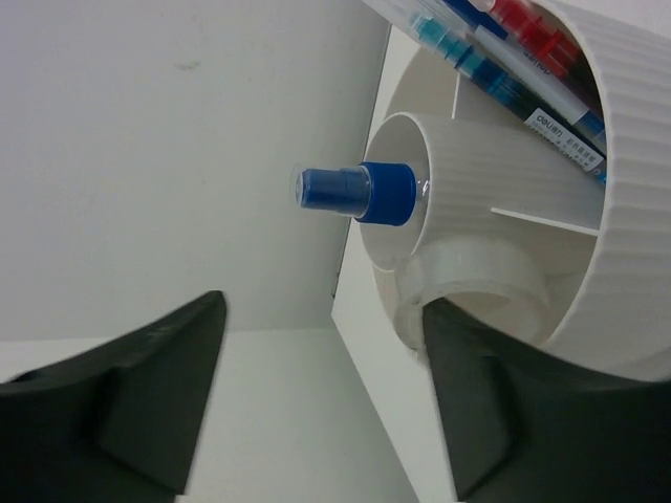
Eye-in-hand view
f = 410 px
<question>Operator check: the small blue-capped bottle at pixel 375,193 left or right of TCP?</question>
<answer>right</answer>
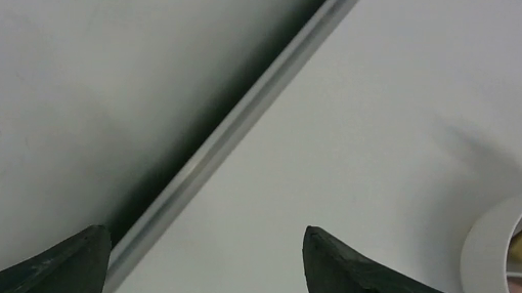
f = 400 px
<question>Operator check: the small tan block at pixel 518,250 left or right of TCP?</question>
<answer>right</answer>
